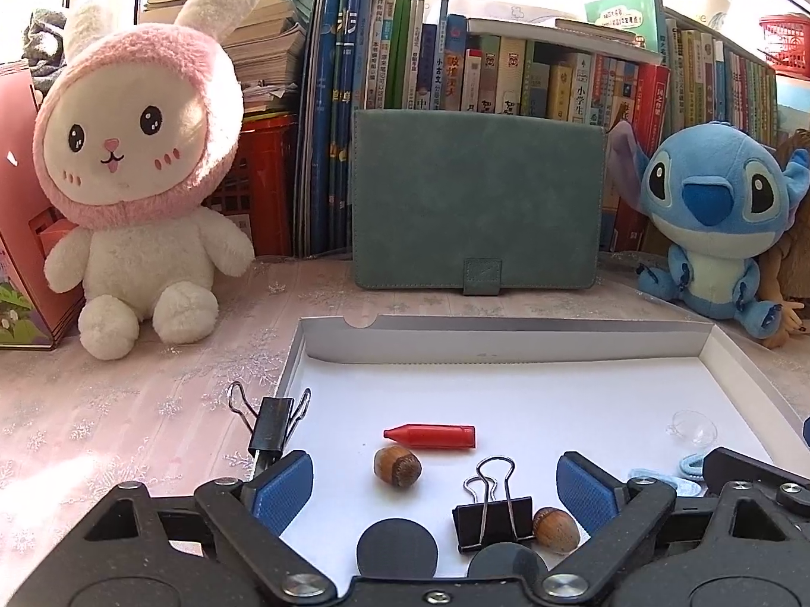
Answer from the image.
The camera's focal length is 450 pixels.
Is the width of the brown nut located at (x=396, y=464) above 0.97 cm? yes
What is the depth value of the brown nut located at (x=396, y=464)? 19.2 cm
